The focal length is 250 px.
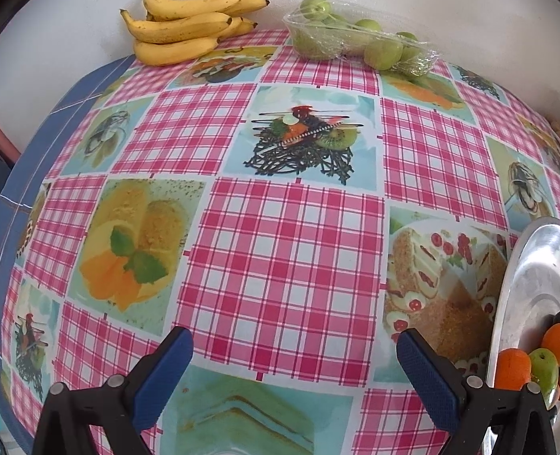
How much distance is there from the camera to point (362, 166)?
0.175 metres

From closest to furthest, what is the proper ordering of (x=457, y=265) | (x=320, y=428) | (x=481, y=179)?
(x=320, y=428) → (x=457, y=265) → (x=481, y=179)

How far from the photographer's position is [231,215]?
0.165 meters

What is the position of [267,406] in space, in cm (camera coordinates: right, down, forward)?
(-0.9, 10.0, 11.2)

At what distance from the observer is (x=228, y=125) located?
20.4cm

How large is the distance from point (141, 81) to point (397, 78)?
0.348 m

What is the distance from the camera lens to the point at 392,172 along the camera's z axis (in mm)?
172

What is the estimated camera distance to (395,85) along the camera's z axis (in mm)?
219

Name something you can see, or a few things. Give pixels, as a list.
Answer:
- plate (544,263)

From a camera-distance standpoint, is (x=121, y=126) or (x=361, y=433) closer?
(x=361, y=433)

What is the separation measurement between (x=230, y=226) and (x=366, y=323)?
10.6cm

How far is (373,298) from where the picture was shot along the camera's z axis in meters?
0.135

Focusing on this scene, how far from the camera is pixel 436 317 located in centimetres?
12.5

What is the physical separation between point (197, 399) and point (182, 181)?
15.6cm

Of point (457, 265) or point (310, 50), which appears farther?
point (310, 50)

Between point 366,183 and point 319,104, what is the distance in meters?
0.096

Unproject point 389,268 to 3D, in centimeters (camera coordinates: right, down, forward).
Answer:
(6.9, 2.5, 14.2)

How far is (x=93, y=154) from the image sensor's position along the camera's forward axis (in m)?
0.219
